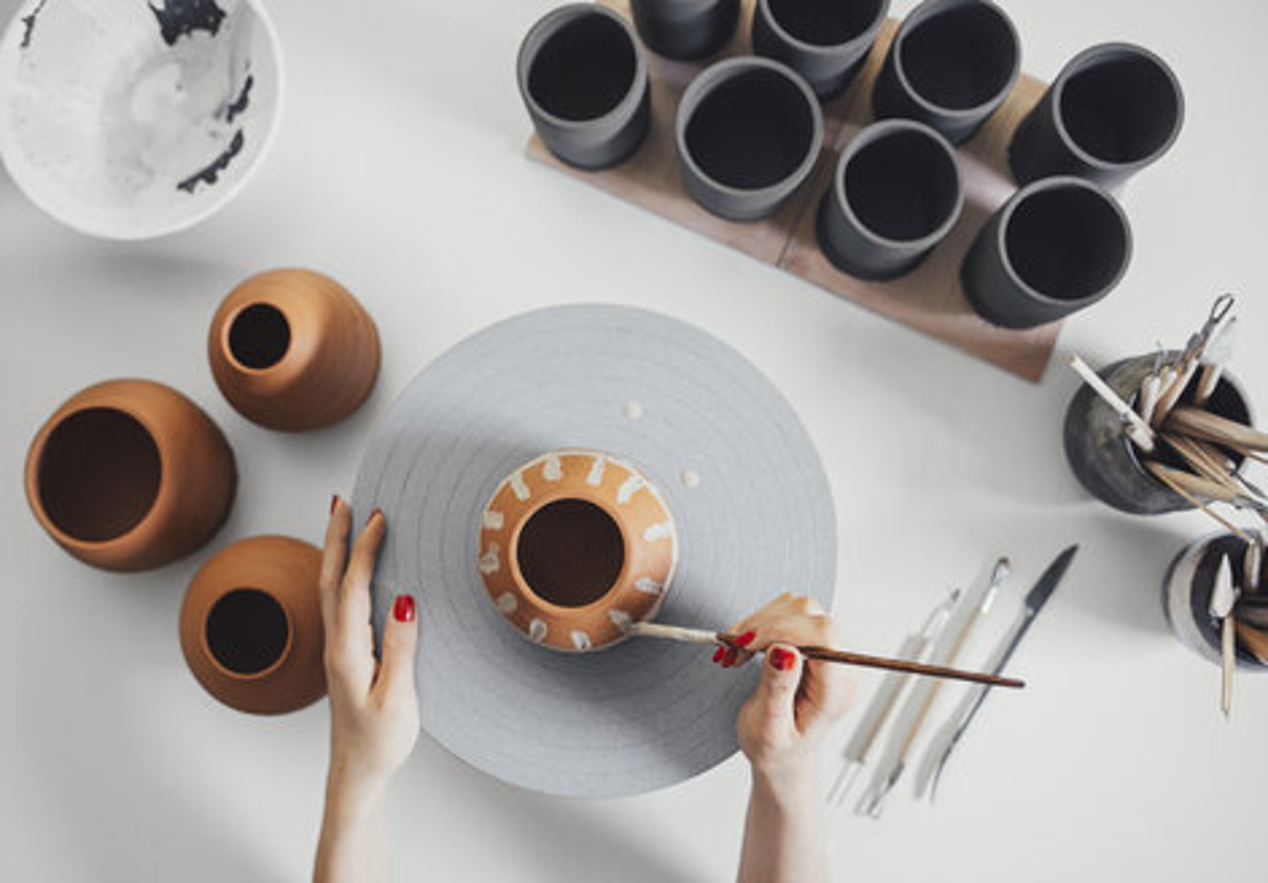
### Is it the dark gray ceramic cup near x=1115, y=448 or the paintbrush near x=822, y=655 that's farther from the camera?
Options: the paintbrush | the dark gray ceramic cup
the dark gray ceramic cup

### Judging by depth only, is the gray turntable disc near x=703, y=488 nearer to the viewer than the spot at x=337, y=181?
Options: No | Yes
Yes

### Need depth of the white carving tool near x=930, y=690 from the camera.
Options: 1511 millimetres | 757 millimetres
757 millimetres

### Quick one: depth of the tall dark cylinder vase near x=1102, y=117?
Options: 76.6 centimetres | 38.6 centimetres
76.6 centimetres

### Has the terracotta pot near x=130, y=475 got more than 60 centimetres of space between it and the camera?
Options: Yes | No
Yes

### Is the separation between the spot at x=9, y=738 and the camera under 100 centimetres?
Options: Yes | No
Yes

